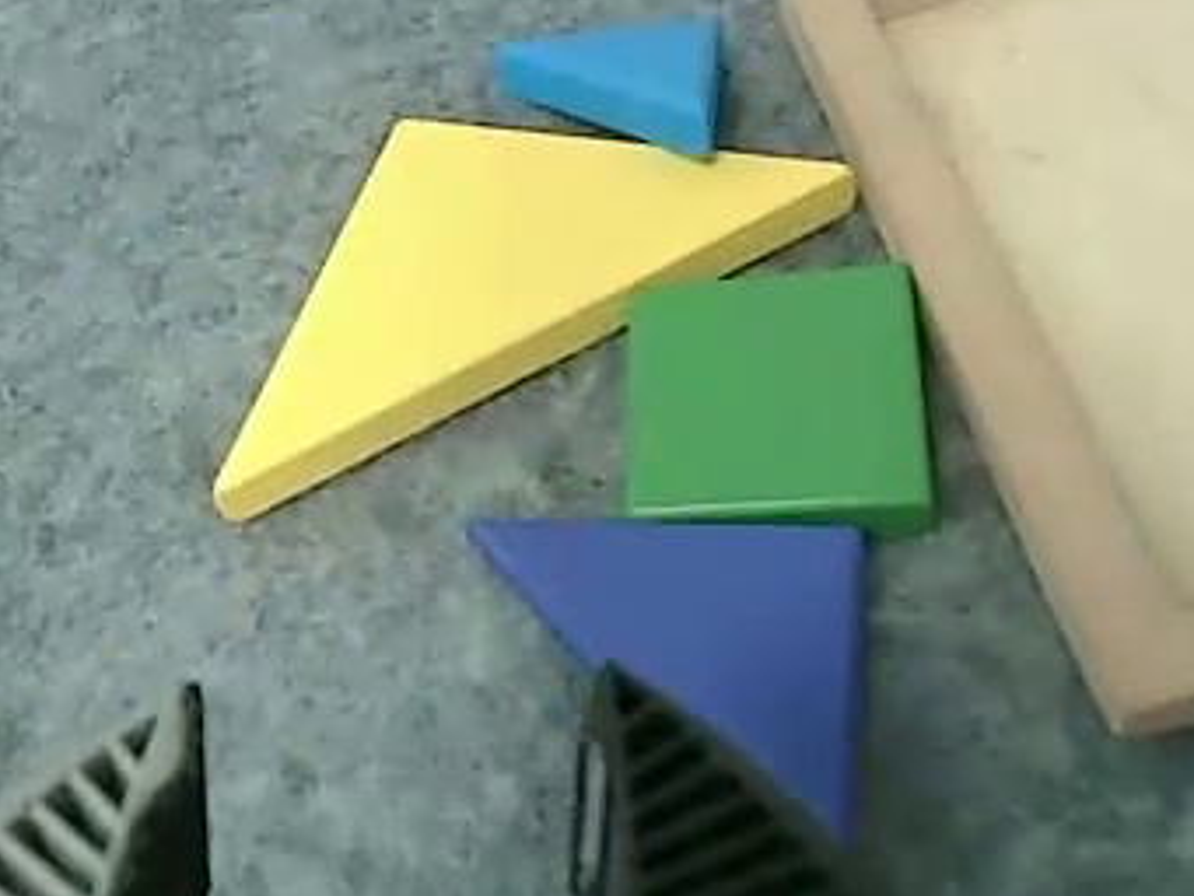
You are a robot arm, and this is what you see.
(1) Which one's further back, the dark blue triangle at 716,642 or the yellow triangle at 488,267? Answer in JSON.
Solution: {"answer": "yellow triangle"}
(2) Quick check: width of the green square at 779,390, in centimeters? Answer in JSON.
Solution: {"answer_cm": 3.4}
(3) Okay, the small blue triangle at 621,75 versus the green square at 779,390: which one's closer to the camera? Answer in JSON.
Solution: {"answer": "green square"}
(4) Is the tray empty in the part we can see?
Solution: Yes, no pieces are in the visible part of the tray.
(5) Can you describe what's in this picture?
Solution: Flat, brightly colored geometric pieces lie on a mottled gray surface beside a shallow wooden tray, with two dark ribbed gripper fingers reaching in from the bottom.
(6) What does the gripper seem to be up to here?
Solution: It seems to be handling puzzle-like shapes, perhaps to pick them up and put them in the tray.
